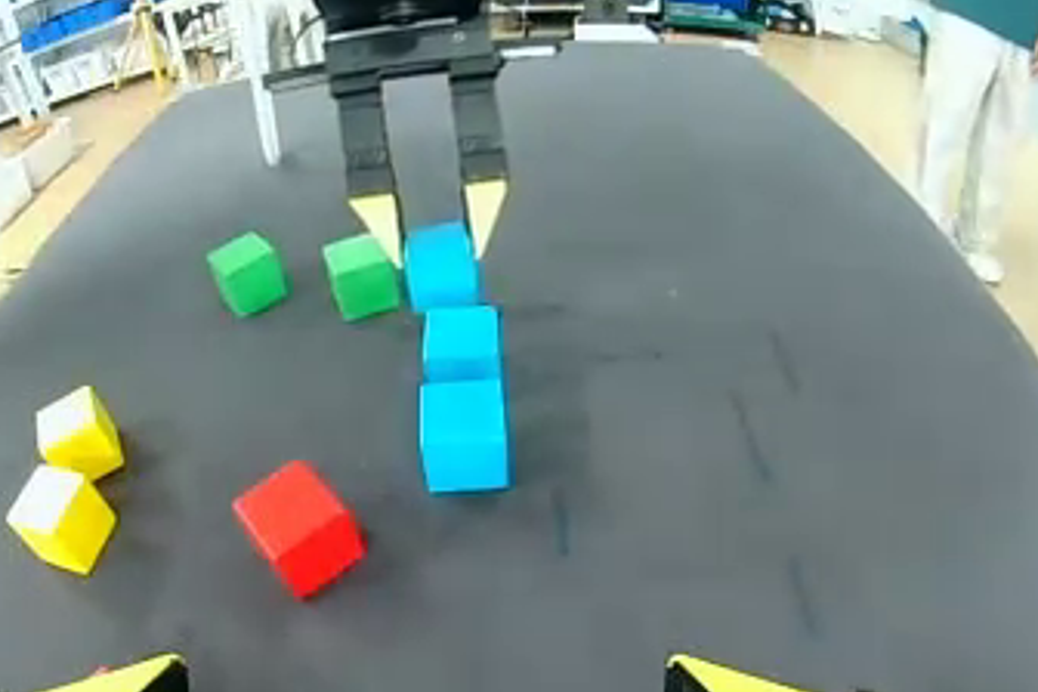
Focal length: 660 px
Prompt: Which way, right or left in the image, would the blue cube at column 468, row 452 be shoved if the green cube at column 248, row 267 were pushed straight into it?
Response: right

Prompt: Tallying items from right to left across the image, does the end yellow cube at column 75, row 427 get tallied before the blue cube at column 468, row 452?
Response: no

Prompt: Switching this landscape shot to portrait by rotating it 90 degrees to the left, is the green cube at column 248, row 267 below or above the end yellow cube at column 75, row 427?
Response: above

